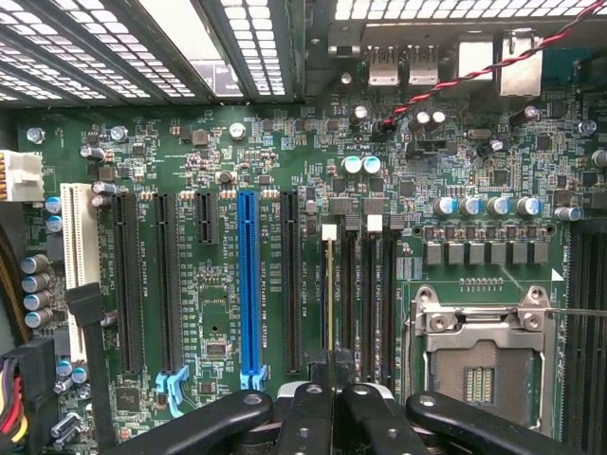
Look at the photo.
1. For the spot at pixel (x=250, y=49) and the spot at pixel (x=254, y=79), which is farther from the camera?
spot at pixel (x=254, y=79)
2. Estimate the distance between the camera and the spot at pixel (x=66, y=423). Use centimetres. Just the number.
19.0
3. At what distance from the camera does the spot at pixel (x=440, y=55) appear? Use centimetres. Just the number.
16.6
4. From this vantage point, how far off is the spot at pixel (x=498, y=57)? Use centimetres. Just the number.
15.4
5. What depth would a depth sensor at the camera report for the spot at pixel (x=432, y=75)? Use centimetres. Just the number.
16.6
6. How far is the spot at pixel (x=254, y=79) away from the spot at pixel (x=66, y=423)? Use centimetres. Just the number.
19.4
